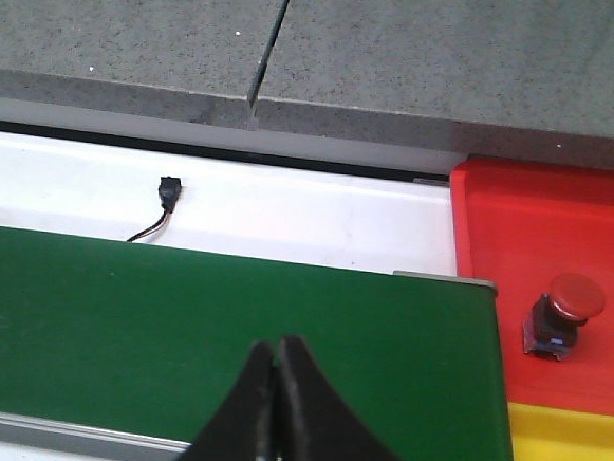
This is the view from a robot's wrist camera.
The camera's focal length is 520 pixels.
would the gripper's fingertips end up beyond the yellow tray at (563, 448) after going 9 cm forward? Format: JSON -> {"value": false}
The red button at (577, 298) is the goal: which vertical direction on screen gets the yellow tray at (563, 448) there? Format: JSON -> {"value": "up"}
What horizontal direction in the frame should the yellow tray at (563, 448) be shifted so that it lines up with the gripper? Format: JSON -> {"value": "left"}
